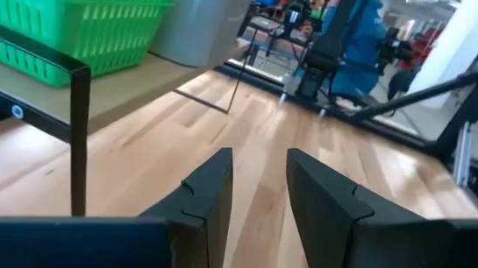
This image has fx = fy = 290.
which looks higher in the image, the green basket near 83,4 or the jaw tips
The green basket near 83,4 is higher in the image.
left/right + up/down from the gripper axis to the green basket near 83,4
The gripper should go 9.1cm left and 5.8cm up.
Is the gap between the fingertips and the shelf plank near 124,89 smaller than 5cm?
no
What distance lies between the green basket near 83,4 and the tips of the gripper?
It measures 12.3cm.
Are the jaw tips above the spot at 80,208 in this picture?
Yes.
